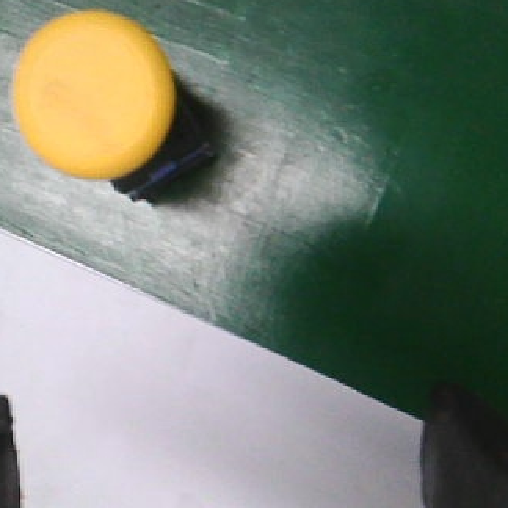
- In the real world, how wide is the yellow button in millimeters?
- 37 mm
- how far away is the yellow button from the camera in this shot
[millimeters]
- 173 mm
